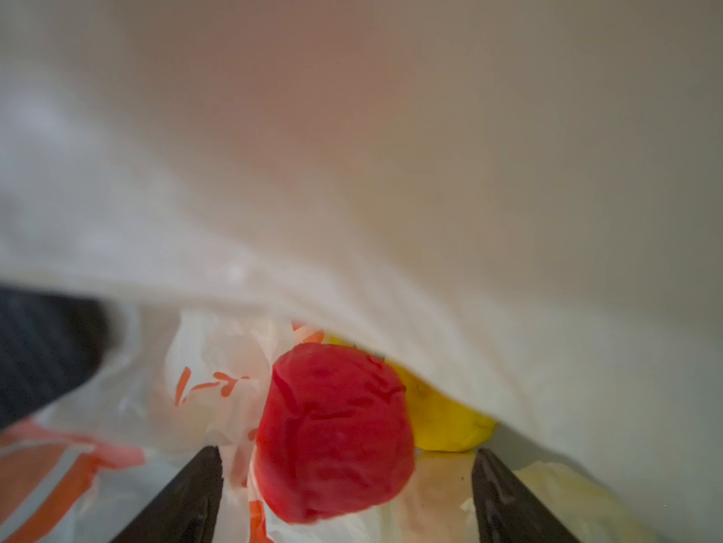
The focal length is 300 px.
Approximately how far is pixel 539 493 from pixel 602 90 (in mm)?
219

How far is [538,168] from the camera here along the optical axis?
19.1 cm

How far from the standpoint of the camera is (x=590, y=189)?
189 mm

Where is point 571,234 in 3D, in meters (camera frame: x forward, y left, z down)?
(0.187, -0.125, -0.020)

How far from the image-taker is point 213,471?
0.262 ft

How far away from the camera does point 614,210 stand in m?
0.186

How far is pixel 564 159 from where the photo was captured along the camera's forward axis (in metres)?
0.191

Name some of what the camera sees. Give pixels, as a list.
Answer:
- red fruit (335, 432)
- plastic bag (220, 376)
- yellow fruit (444, 419)

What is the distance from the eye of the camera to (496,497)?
7.7 centimetres

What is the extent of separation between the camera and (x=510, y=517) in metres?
0.071

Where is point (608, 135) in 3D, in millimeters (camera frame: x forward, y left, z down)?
(191, -147, -75)

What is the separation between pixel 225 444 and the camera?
0.588ft
